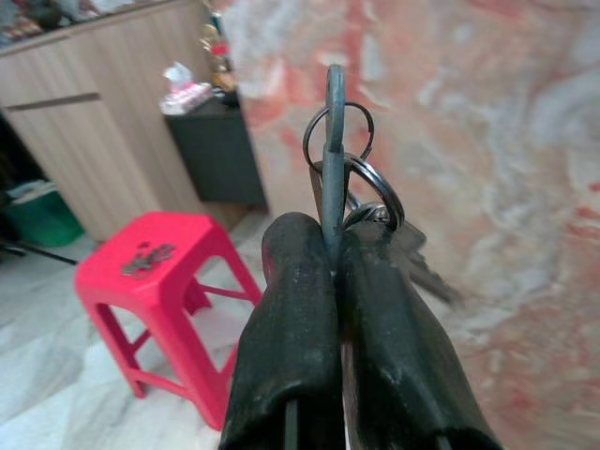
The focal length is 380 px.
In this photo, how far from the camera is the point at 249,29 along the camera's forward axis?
32.5cm

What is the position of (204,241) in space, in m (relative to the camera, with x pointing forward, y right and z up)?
(0.852, -0.218, -0.040)

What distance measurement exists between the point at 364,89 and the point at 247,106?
0.387 feet

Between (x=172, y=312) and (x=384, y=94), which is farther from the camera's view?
(x=172, y=312)

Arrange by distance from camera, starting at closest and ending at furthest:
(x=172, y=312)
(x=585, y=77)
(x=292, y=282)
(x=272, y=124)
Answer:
(x=292, y=282)
(x=585, y=77)
(x=272, y=124)
(x=172, y=312)

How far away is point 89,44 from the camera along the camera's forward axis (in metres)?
1.025

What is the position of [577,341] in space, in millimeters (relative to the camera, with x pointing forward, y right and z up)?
(375, 273, -118)

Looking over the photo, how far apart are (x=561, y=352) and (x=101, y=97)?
1187 millimetres

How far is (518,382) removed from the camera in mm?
435

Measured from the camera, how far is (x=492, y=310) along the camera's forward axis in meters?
0.392

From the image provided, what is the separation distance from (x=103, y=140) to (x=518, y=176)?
4.012 feet

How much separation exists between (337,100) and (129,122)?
4.027 feet

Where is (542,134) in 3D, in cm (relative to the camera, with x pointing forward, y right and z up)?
(28.2, 17.9, 6.6)

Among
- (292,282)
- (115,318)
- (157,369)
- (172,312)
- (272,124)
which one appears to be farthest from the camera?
(157,369)

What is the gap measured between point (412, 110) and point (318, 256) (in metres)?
0.264

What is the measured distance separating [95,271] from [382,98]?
0.767 metres

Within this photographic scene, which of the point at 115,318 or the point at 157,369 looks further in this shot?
the point at 157,369

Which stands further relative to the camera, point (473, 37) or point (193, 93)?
point (193, 93)

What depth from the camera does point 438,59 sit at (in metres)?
0.281

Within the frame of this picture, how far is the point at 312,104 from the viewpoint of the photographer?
0.340 metres

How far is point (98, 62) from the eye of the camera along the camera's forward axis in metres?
1.053

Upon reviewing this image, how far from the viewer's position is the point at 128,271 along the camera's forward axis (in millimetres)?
801

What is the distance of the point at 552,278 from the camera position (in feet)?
1.134
